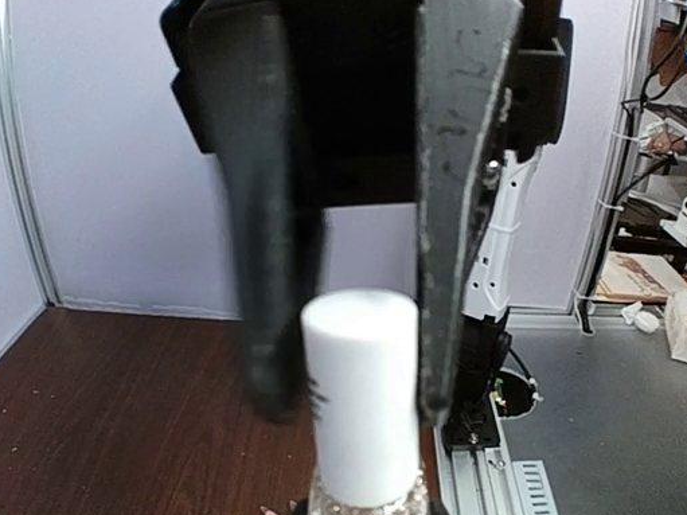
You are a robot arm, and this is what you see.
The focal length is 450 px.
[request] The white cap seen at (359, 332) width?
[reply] Edge to edge, the white cap seen at (359, 332) spans 1.4cm.
